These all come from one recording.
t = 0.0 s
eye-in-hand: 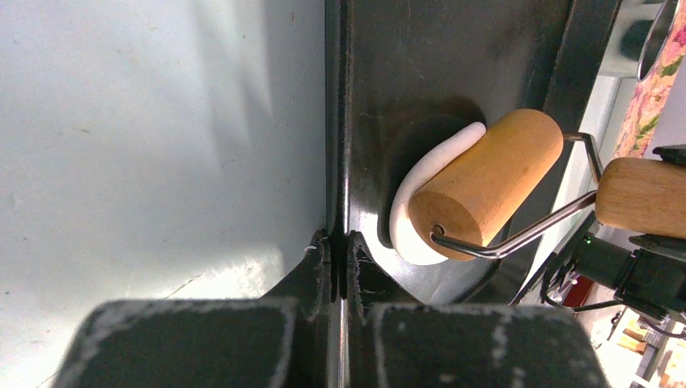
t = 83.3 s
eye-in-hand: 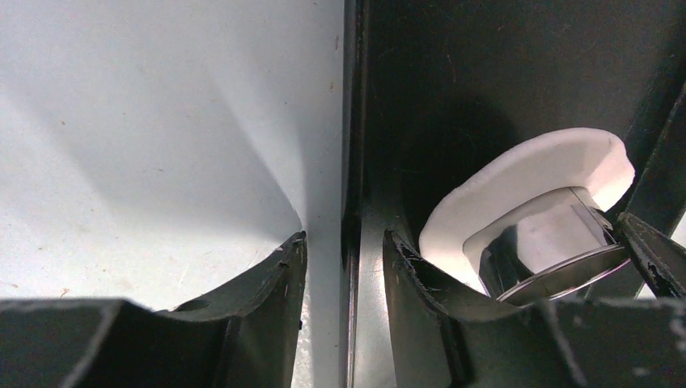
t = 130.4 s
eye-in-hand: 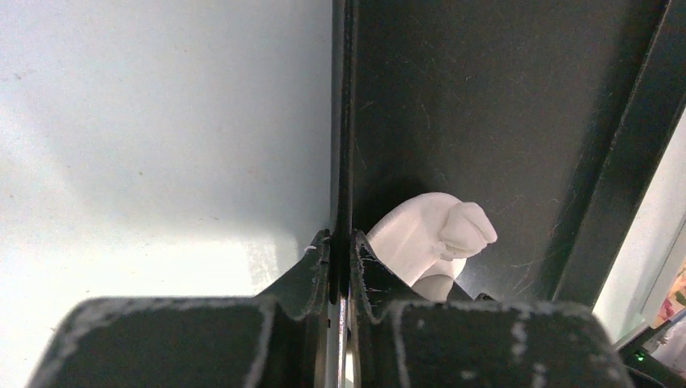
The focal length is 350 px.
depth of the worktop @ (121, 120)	10.0 cm.
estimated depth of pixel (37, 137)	9.3 cm.
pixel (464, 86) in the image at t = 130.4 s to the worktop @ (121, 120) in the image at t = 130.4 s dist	12.7 cm.
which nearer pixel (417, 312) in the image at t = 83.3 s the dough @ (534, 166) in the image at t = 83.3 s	Pixel (417, 312) in the image at t = 83.3 s.
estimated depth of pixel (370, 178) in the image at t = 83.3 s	15.1 cm.
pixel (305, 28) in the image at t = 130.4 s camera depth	11.4 cm.
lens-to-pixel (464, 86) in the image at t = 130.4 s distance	14.7 cm.
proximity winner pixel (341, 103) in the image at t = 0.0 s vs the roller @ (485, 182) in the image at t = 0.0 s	Pixel (341, 103) in the image at t = 0.0 s.
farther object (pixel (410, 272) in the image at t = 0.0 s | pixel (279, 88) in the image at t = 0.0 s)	Pixel (410, 272) in the image at t = 0.0 s.
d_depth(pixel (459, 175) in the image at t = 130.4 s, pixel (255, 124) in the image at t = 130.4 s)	4.8 cm.
